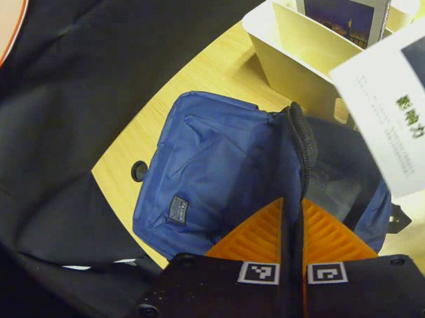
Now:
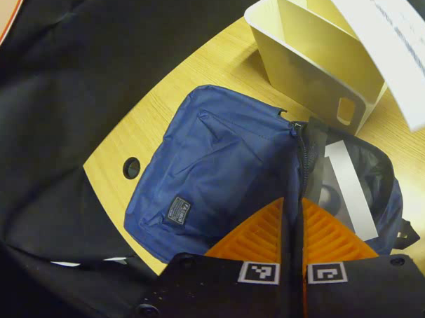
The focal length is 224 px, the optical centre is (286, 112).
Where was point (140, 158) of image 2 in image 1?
[147, 161]
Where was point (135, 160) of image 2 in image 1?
[142, 163]
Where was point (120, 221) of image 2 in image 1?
[130, 224]
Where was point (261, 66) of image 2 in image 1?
[260, 69]
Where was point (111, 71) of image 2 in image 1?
[116, 78]
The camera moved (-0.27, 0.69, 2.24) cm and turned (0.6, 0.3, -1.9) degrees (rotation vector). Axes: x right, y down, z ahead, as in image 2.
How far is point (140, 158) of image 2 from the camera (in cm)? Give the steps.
Match in image 1: (147, 161)
Lens distortion: too large to triangulate
Depth by eye ≈ 43.5 cm
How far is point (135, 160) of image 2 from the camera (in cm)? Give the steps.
Match in image 1: (142, 163)
Lens distortion: too large to triangulate
Depth by eye ≈ 43.5 cm
